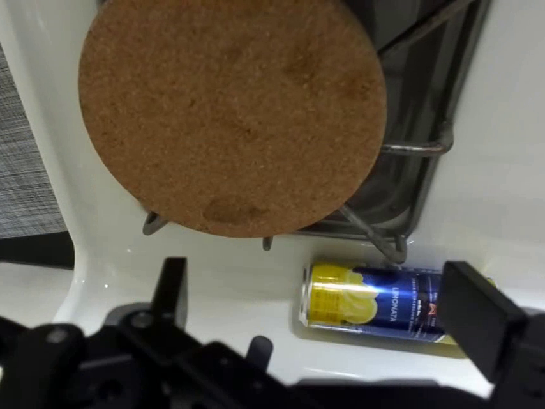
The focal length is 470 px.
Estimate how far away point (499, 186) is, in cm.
32.6
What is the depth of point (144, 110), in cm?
28.5
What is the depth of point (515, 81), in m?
0.278
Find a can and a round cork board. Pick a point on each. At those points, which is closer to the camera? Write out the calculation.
Can: at (369, 301), depth ≈ 36.9 cm
Round cork board: at (231, 121), depth ≈ 28.1 cm
Compare the depths: 28.1 < 36.9
Closer to the camera: round cork board
